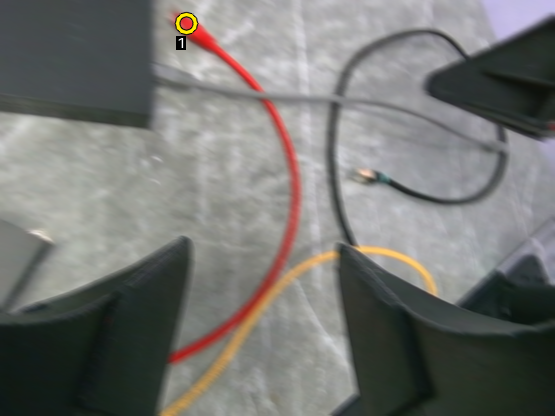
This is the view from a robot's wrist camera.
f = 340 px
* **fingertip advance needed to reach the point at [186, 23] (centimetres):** 21.5
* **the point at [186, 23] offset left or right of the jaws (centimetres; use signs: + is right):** -7.1
